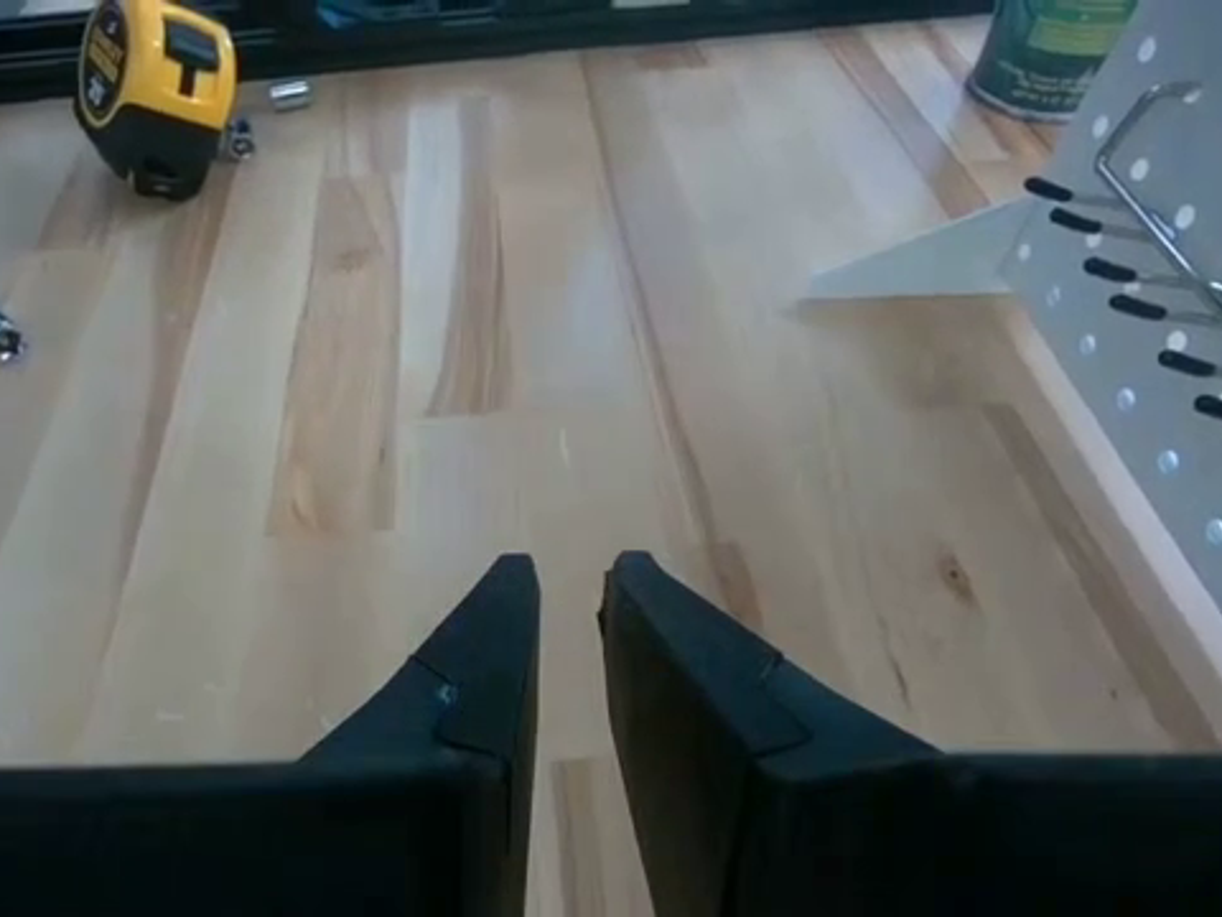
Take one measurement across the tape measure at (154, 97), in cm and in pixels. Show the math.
Real size ≈ 7.1 cm
Opposite edges: (80, 85), (231, 110)
Size in the image = √((231 - 80)² + (110 - 85)²) = 153 px
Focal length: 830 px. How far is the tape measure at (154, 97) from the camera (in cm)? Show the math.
Depth = focal length × real size / size in the image = 830 × 7.1 / 153 = 38.5 cm
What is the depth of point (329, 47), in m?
0.47
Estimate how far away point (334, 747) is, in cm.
6.1
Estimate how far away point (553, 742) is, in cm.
22.5
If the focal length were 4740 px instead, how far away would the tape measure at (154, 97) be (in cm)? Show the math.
Depth = focal length × real size / size in the image = 4740 × 7.1 / 153 = 220.0 cm
